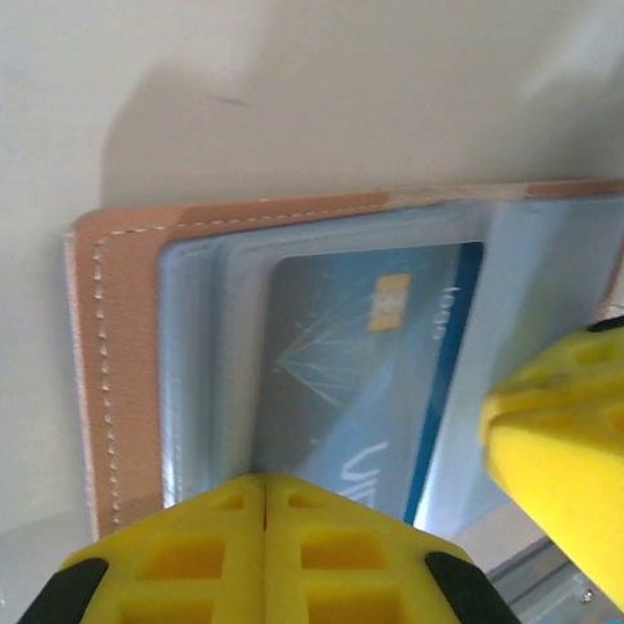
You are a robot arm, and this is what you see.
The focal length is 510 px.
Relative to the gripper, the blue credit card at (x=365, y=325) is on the right.
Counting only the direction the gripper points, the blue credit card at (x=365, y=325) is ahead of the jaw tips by 16 millimetres.
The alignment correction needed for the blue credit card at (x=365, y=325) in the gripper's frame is 18 millimetres to the right and 28 millimetres up.
